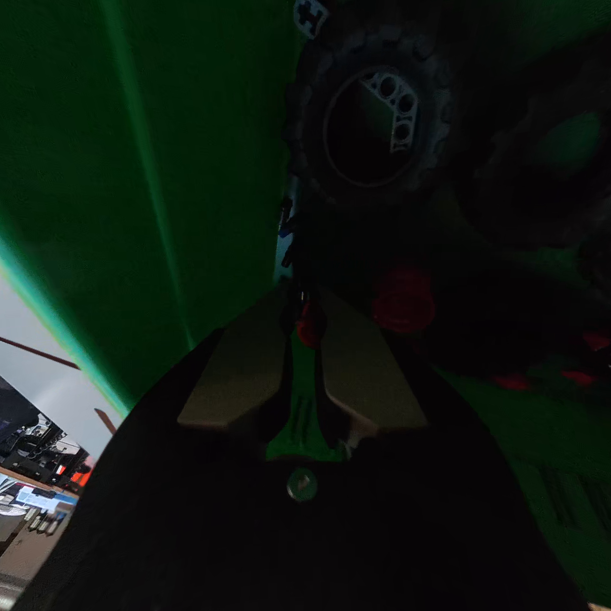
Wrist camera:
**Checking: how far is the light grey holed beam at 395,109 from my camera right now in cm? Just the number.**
8.5

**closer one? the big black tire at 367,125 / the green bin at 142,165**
green bin

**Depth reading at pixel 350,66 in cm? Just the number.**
6.6

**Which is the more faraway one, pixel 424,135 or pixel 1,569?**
pixel 1,569

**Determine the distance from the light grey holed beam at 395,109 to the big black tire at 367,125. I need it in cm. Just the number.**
1.2

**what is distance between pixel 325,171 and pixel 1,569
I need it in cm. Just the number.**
790.8

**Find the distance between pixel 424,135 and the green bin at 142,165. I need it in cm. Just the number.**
7.2

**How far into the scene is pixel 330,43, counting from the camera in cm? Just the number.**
6.3

